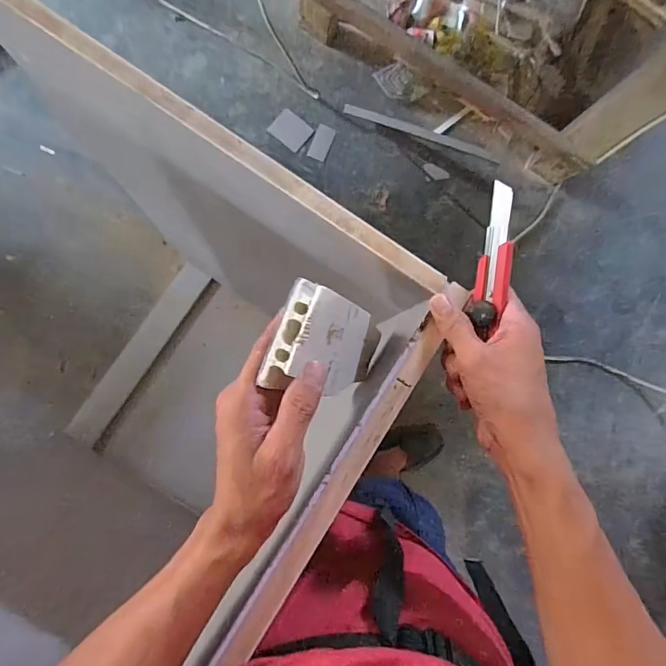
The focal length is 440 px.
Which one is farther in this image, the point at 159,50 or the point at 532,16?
the point at 532,16

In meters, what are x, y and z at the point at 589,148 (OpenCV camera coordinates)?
(0.713, -0.512, 1.216)

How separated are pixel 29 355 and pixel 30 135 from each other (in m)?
0.616

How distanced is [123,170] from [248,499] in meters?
1.317

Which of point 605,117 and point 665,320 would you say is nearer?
point 605,117

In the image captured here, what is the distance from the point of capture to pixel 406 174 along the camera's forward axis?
140.2 centimetres

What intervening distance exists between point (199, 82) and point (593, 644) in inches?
60.13

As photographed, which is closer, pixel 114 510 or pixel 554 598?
pixel 554 598

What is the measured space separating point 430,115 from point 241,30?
63.8cm

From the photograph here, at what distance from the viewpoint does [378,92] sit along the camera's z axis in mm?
1378

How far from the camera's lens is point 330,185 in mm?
1391

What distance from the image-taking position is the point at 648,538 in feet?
4.574

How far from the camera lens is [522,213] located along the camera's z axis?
59.21 inches

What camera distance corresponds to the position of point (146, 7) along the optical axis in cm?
129.8

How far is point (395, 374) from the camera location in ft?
1.145

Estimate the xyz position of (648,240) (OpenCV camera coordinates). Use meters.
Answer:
(1.106, -0.325, 1.532)

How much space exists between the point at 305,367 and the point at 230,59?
138.9 cm

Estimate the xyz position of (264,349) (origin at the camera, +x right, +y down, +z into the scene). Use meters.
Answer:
(-0.044, 0.011, 0.282)

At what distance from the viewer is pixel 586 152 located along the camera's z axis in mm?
1226

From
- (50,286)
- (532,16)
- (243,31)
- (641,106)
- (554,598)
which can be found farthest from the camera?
(532,16)

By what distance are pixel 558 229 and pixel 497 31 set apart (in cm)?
66.6

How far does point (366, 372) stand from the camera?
41.8cm

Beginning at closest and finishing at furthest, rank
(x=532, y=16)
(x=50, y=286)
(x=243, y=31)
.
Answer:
(x=50, y=286) → (x=243, y=31) → (x=532, y=16)
